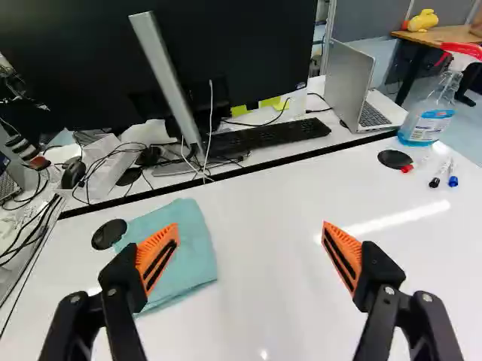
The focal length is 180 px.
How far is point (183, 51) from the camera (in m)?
0.43
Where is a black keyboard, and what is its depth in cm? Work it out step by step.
Position in the image: (243, 141)
Edge pixels: (210, 146), (328, 127)
Size in the image = √((328 - 210)² + (146 - 127)²) = 120 px
Physical size ≈ 41.4 cm
Distance = focal length · physical size / size in the image = 180 · 41.4 / 120 = 62.1 cm
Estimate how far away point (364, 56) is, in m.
0.48
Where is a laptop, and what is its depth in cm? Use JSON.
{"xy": [350, 67], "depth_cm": 55.9}
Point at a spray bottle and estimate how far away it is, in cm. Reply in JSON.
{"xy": [429, 118], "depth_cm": 48.2}
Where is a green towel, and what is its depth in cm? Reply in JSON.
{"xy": [191, 268], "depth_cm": 36.3}
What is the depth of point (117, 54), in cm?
40.9
